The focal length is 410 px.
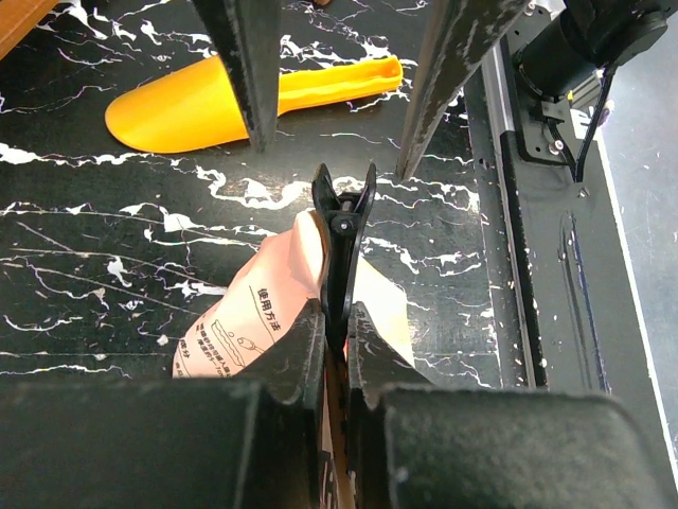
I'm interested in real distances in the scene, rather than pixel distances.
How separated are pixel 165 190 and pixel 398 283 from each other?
18.6cm

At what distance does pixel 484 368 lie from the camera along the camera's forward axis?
332mm

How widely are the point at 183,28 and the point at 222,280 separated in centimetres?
20.9

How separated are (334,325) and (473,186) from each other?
291 mm

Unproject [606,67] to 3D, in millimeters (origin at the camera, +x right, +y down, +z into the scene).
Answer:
(235, -169, 361)

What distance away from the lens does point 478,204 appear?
37.3 cm

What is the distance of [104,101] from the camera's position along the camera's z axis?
0.293m

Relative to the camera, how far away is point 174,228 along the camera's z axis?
28.5 centimetres

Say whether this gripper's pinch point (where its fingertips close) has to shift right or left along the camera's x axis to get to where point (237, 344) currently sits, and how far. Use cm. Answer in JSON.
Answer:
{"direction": "left", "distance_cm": 4.1}

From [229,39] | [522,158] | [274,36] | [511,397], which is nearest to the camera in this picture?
[511,397]

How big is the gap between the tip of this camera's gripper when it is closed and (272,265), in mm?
36

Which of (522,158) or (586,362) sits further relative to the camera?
(522,158)

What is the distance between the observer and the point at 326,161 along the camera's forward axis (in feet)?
1.105

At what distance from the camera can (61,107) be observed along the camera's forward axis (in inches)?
11.11

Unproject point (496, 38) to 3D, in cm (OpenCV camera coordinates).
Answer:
(3.8, -5.4, 10.0)

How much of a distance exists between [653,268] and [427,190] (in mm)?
261

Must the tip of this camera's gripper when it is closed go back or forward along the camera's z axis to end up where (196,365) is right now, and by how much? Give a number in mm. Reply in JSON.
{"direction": "forward", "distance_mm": 37}

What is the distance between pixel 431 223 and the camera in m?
0.354

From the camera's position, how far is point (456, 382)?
0.321 metres

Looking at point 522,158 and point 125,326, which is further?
point 522,158

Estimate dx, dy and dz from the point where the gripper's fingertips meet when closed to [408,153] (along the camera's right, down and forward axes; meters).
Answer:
(0.025, -0.055, -0.009)

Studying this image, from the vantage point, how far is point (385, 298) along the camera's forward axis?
19.2cm

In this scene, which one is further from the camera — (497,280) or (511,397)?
(497,280)

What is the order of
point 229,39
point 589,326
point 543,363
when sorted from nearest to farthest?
1. point 229,39
2. point 543,363
3. point 589,326

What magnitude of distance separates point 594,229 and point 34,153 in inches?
18.78

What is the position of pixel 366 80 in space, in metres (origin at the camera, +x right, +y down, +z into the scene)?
(0.021, -0.149, 0.344)

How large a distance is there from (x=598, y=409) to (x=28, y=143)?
33.9cm
